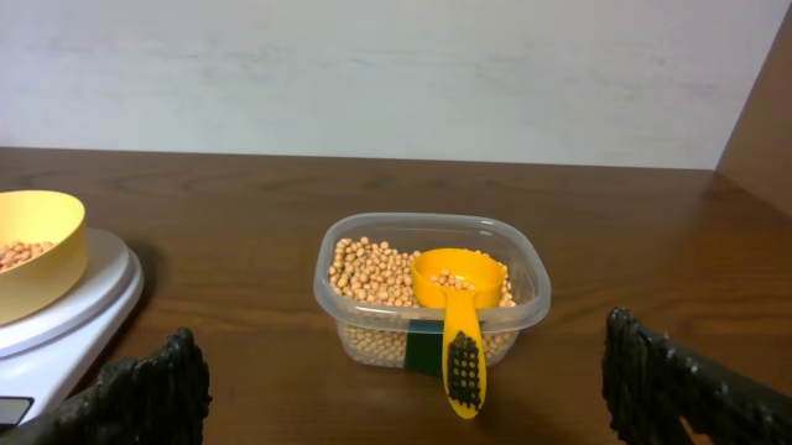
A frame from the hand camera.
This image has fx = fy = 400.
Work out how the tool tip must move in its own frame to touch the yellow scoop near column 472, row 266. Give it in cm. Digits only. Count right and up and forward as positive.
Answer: 6.1, -9.2, 20.0
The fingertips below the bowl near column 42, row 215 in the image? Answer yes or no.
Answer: Yes.
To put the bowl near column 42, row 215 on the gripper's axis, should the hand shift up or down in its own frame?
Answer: down
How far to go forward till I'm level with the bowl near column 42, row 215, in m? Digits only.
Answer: 0.213
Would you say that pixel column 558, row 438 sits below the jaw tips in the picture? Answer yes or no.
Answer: Yes.
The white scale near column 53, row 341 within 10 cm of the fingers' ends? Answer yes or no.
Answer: No.
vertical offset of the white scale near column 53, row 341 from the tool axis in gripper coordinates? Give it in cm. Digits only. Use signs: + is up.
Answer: -11.4
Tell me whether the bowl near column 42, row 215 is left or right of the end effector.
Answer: left
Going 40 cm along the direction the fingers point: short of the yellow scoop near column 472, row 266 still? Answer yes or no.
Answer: No.
